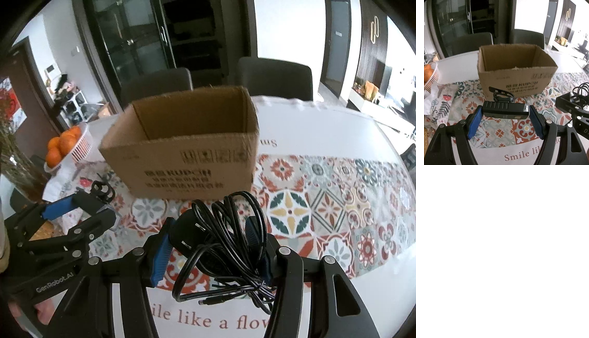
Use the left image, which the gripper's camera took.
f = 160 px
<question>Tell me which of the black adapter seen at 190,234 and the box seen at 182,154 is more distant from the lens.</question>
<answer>It would be the box.</answer>
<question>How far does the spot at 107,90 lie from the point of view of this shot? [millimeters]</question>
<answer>Its depth is about 1273 millimeters.</answer>
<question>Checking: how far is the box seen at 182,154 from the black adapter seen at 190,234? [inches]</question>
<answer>Around 4.6 inches.</answer>
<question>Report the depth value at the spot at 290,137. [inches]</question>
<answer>That's 14.7 inches.</answer>
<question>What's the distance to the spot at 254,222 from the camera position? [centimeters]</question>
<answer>About 10.3 centimeters.</answer>
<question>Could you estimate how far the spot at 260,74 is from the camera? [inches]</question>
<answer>It's 23.1 inches away.</answer>
